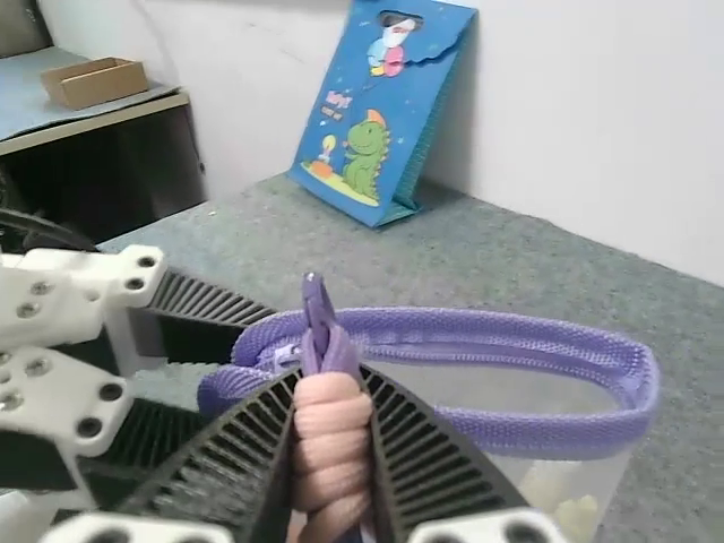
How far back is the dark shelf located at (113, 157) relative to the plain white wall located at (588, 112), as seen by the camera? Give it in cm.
80

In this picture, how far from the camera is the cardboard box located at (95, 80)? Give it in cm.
110

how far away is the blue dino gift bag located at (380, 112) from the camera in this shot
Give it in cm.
61

